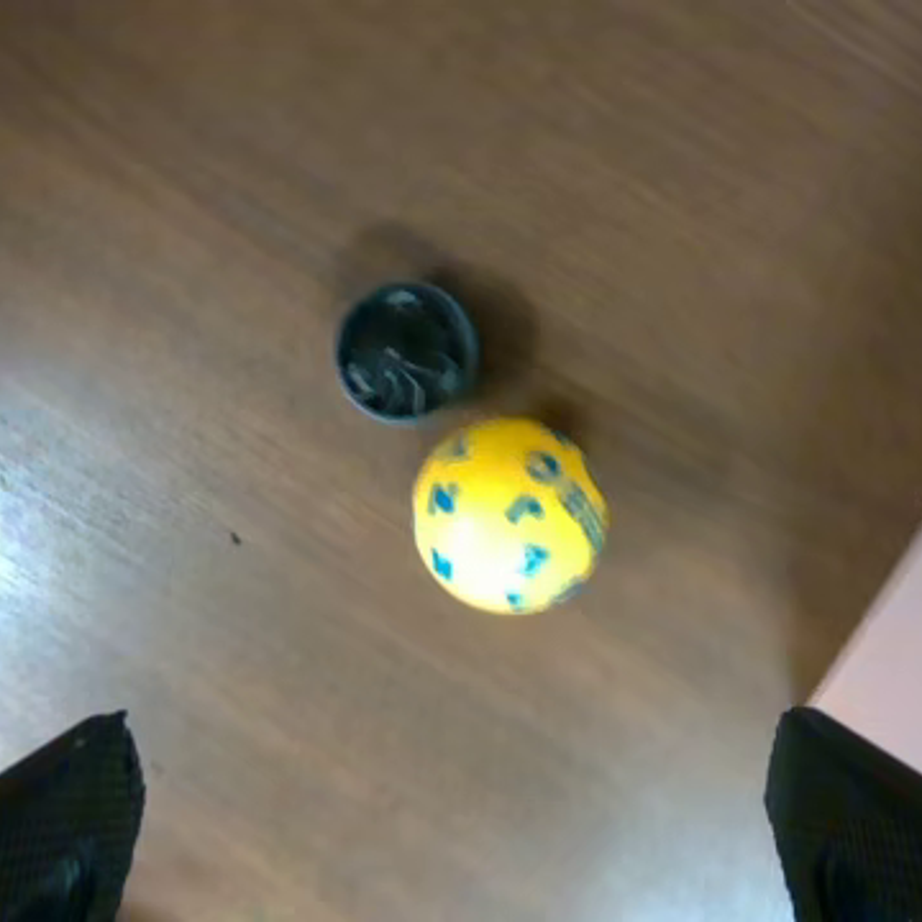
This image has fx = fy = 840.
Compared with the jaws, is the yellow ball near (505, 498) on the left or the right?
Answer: Right.
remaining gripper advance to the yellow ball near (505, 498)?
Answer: ~16.0 centimetres.
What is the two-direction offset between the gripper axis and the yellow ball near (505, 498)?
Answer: 1.4 centimetres right and 5.3 centimetres down.
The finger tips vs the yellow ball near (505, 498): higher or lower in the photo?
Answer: Lower.
